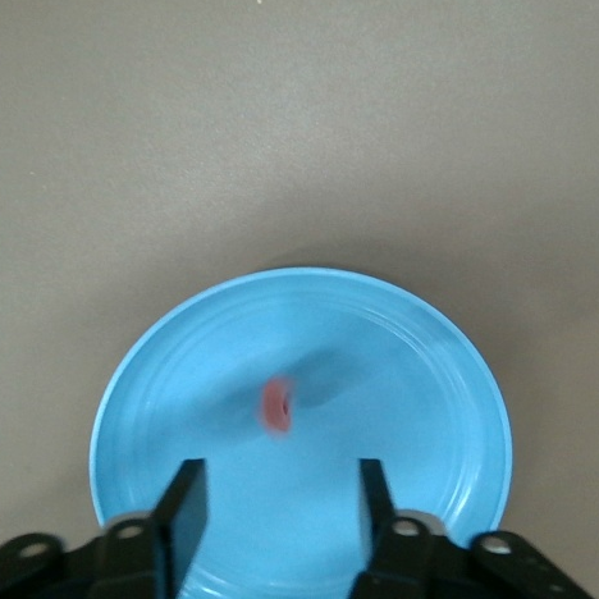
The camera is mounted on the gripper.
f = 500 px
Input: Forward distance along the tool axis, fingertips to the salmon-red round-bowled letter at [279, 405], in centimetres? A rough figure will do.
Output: Estimated 8 centimetres.
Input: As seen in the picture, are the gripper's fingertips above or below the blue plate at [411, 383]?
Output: In the picture, the gripper's fingertips are below the blue plate at [411, 383].
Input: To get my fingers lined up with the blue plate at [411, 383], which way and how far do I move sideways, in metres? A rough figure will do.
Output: Should be 0.06 metres to the right.
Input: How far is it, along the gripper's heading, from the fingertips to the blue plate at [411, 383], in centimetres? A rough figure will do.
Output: 8 centimetres or so.
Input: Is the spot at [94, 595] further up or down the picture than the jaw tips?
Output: The spot at [94, 595] is further down in the picture.
